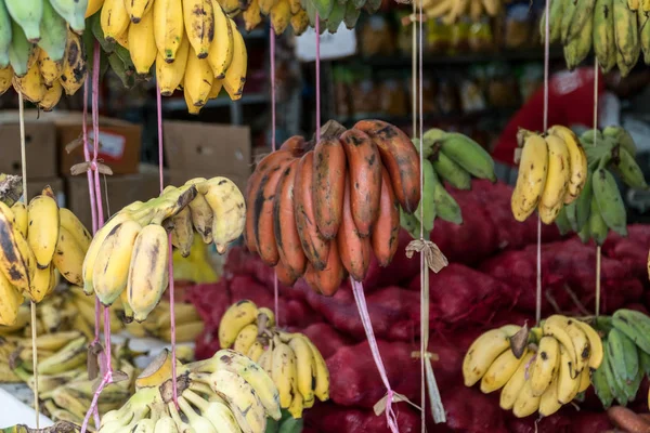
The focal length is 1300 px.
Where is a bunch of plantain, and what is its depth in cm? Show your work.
Position in the image: (332, 202)
Endpoints: (260, 257), (410, 142)
Apparent size = √((410 − 260)² + (257 − 142)²) = 189 px
Physical size ≈ 26.2 cm
Depth = focal length × physical size ÷ apparent size = 1300 × 26.2 ÷ 189 = 180.2 cm
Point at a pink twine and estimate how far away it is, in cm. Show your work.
Position in the image: (169, 269)
Endpoints: (156, 83), (176, 405)
Apparent size = √((176 − 156)² + (405 − 83)²) = 323 px
Physical size ≈ 40.5 cm
Depth = focal length × physical size ÷ apparent size = 1300 × 40.5 ÷ 323 = 163.0 cm
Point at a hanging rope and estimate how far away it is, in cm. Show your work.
Position in the image: (273, 148)
Endpoints: (271, 25), (277, 324)
Apparent size = √((277 − 271)² + (324 − 25)²) = 299 px
Physical size ≈ 48.9 cm
Depth = focal length × physical size ÷ apparent size = 1300 × 48.9 ÷ 299 = 212.6 cm
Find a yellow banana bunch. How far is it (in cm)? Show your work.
Position in the image: (535, 364)
Endpoints: (463, 375), (603, 353)
Apparent size = √((603 − 463)² + (375 − 353)²) = 142 px
Physical size ≈ 23.2 cm
Depth = focal length × physical size ÷ apparent size = 1300 × 23.2 ÷ 142 = 212.4 cm
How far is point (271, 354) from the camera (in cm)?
209.5
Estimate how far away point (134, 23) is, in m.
1.58
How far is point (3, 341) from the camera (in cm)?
275.7
